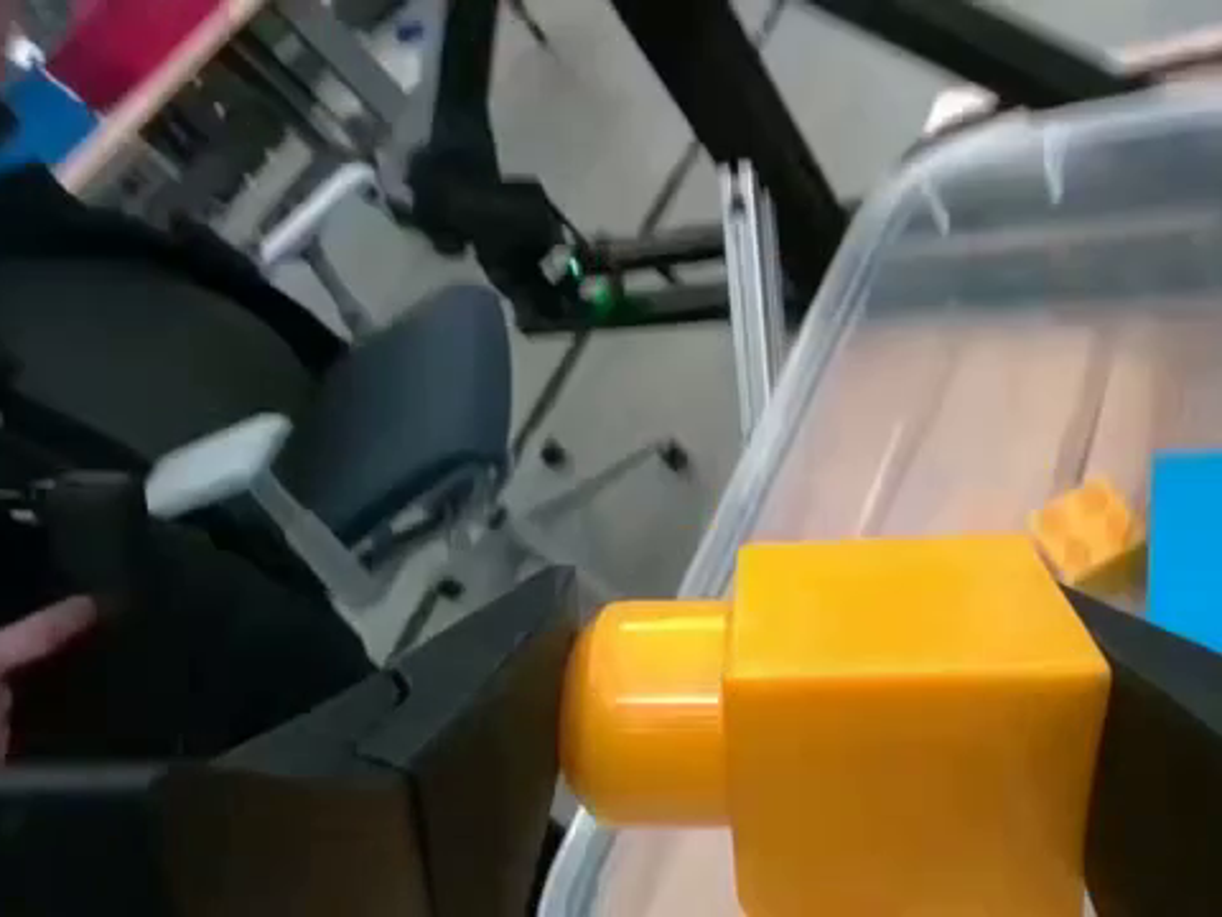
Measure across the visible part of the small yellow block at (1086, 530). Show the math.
Physical span: about 4.1 cm
Opposite edges: (1060, 494), (1131, 590)
Span in pixels = sqrt((1131 - 1060)^2 + (590 - 494)^2) = 119 px
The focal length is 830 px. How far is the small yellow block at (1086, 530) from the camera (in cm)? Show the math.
Distance = focal length * physical span / span in pixels = 830 * 4.1 / 119 = 28.6 cm
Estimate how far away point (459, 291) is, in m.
1.507
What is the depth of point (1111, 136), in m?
0.253
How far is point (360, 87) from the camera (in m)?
3.027
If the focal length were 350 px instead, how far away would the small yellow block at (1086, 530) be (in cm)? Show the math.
Distance = focal length * physical span / span in pixels = 350 * 4.1 / 119 = 12.1 cm
